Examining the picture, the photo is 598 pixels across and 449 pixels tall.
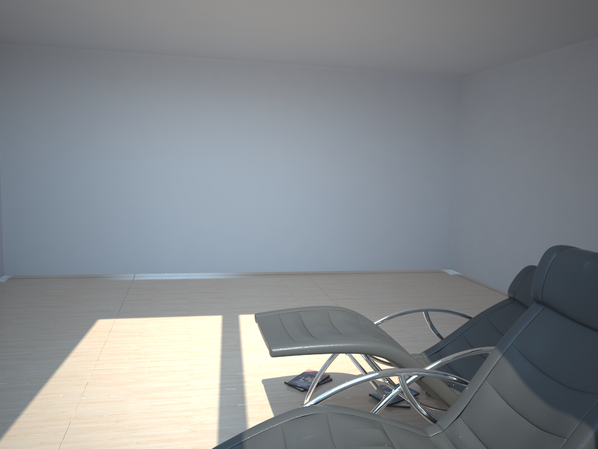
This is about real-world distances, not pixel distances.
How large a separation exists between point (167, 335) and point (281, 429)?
2.82 m

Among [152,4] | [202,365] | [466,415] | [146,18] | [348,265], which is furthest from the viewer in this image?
[348,265]

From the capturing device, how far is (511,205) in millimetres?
6528

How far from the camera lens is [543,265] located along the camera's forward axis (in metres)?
2.39

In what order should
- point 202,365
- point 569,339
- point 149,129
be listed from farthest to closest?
point 149,129, point 202,365, point 569,339

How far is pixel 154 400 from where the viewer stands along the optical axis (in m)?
3.44

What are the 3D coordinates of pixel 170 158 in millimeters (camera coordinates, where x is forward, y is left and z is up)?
(6922, 1721, 886)

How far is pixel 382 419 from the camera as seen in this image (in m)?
2.29

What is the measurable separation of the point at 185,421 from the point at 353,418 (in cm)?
140

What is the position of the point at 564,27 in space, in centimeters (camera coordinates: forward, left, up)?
(485, -249, 185)

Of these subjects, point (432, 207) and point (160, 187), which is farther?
point (432, 207)

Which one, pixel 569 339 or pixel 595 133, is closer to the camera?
pixel 569 339

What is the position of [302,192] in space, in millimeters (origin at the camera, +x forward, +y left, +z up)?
(7365, -46, 453)

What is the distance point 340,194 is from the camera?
7487 millimetres

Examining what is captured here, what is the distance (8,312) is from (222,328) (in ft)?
7.32

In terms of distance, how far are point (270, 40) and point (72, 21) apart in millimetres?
2040

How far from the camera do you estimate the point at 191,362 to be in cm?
411

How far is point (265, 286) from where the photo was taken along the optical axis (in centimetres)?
672

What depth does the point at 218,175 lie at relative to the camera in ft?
23.2

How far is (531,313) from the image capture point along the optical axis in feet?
7.86

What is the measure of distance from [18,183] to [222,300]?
10.1 ft

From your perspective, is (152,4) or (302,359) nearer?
(302,359)

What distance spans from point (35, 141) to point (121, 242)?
1.65m
